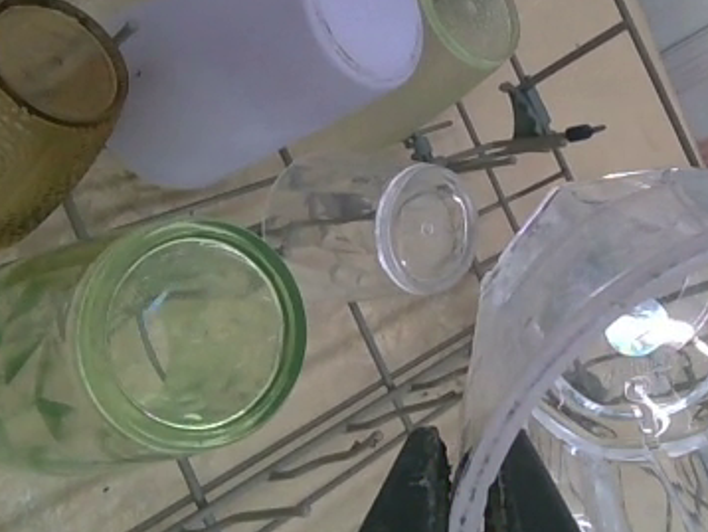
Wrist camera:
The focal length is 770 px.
Operator: Camera distance of the point at (366, 186)? Measure in inches. A rough figure will do.
Robot: 13 in
Operator: What's the camera's distance to the point at (91, 289)? Measure in inches. A rough figure will do.
Robot: 8 in
Operator: Is the gap between the camera and the point at (244, 339) smaller than 5 in?
Robot: no
